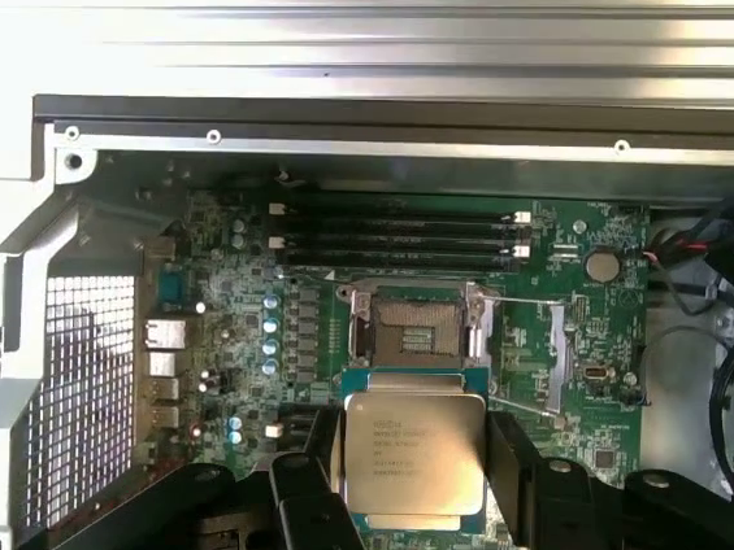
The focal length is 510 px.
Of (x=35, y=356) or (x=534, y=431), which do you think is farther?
(x=534, y=431)

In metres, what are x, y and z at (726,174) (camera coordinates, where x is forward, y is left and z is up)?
(0.208, -0.149, 0.042)

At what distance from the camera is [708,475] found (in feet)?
1.043

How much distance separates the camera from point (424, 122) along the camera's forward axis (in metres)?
0.173

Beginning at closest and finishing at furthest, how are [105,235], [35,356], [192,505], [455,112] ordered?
[192,505] < [455,112] < [35,356] < [105,235]

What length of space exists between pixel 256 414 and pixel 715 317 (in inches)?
11.81

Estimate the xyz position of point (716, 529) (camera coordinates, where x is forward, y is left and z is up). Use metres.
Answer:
(0.082, -0.057, -0.042)

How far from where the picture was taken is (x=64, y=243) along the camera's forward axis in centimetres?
19.4

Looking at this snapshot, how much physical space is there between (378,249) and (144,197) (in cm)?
13.8

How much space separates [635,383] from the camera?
31.4 cm

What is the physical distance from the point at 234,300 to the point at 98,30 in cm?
21.3

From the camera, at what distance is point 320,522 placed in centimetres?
8.1

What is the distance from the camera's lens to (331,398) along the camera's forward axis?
1.066 ft

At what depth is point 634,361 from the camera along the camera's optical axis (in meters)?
0.316

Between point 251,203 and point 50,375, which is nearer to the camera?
point 50,375

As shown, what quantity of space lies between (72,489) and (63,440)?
27 mm

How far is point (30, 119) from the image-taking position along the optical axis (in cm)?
17.8

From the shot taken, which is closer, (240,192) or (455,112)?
(455,112)

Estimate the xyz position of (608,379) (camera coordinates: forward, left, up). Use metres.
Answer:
(0.316, -0.151, -0.065)

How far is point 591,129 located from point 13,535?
24.8 cm

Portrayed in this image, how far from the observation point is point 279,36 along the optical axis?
0.348m

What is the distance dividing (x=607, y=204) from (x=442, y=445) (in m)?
0.239

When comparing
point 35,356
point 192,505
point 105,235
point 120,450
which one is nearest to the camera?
point 192,505
